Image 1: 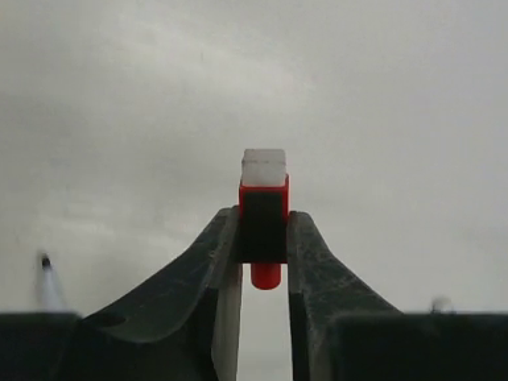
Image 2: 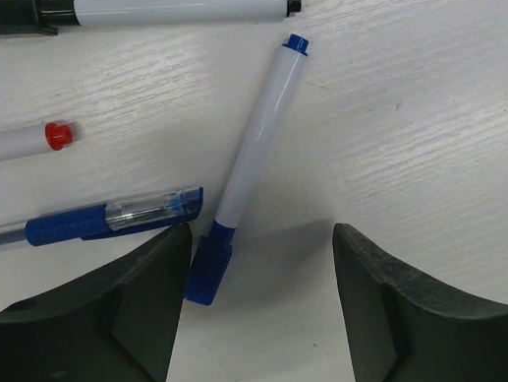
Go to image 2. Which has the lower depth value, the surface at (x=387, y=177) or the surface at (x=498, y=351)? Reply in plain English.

The surface at (x=498, y=351), it seems.

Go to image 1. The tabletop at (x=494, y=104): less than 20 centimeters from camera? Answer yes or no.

No.

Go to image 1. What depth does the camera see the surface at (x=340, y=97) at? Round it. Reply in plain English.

Maybe 28 centimeters.

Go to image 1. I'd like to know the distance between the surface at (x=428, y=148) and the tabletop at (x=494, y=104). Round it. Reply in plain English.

7 centimeters

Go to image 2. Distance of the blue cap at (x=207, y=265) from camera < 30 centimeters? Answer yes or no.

Yes.

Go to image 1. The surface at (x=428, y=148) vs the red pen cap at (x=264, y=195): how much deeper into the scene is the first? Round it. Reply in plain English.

The gap is 19 centimeters.

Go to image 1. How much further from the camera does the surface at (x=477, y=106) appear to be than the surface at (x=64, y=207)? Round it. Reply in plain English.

11 centimeters.

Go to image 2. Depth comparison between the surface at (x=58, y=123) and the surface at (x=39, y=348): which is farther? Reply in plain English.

The surface at (x=58, y=123) sits farther back.

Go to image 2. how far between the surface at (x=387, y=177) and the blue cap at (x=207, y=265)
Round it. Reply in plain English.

Estimated: 8 centimeters.

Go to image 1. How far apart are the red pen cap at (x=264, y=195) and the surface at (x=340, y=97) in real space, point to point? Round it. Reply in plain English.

Close to 16 centimeters.

